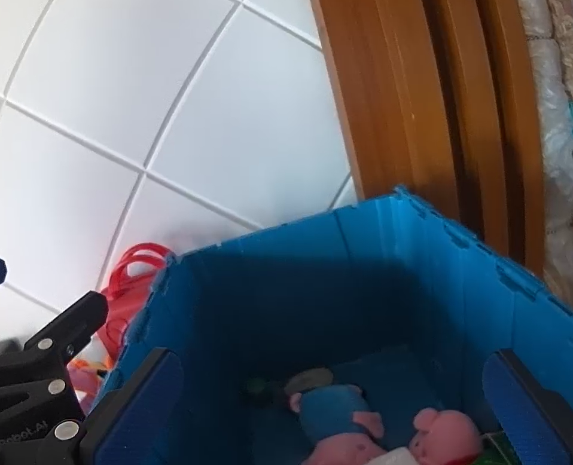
Camera-to-point (372, 293) range? I need it in m. Answer in a sentence.
Answer:
I'd say 0.617 meters.
Give the depth of point (474, 341) relative to the camera. I need it in m. Tell me briefly.
Answer:
Looks like 0.360 meters.
How far from point (474, 341) is point (372, 293)? I need it in m. Answer in a sentence.
Answer:
It comes to 0.265 meters.
How far is it from point (95, 144) over to point (252, 395)? I need it in m. Answer in a sentence.
Answer:
It comes to 0.599 meters.
